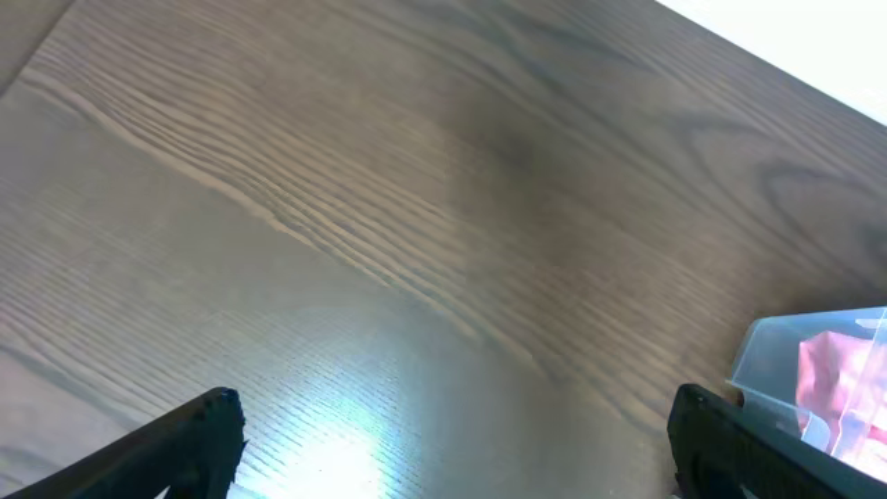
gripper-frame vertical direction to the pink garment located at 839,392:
Down.
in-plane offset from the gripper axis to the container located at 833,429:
27.0 cm right; 17.5 cm down.
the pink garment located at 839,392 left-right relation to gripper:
Right.
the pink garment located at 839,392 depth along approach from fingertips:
16.7 cm.
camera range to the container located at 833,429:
30.9 cm.
